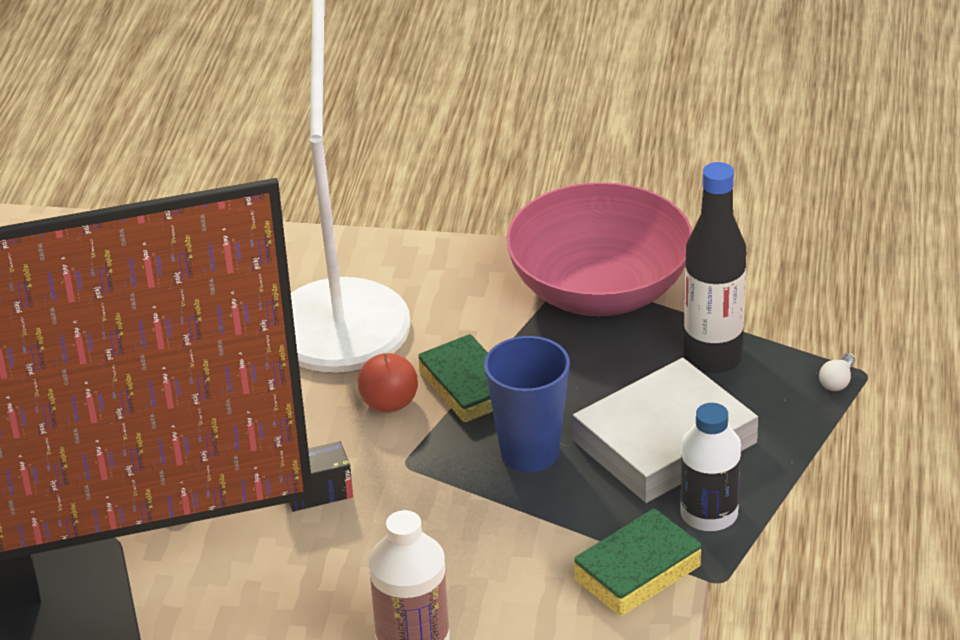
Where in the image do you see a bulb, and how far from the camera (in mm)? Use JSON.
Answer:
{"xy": [837, 373], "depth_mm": 2392}

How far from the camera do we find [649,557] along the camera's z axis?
2198mm

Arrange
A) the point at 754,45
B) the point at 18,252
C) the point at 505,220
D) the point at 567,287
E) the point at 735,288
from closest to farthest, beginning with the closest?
the point at 18,252 → the point at 735,288 → the point at 567,287 → the point at 505,220 → the point at 754,45

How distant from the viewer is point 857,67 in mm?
4246

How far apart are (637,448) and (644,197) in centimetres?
37.8

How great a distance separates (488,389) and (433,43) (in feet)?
6.71

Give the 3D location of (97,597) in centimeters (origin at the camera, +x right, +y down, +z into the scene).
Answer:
(-35.3, 25.6, 221.2)

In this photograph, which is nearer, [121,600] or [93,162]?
[121,600]

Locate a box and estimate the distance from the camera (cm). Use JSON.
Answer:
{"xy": [654, 426], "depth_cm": 232.9}

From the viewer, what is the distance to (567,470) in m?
2.34

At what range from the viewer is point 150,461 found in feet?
6.97

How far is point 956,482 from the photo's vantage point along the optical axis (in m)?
3.40

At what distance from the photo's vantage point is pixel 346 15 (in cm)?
444.8

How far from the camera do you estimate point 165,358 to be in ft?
6.76

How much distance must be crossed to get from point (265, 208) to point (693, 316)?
0.58 meters

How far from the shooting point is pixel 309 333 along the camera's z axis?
2.49 metres

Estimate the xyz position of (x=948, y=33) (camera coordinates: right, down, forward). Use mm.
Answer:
(844, -516, 4321)

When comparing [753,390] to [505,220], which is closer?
[753,390]

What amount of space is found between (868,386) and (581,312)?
3.929 feet
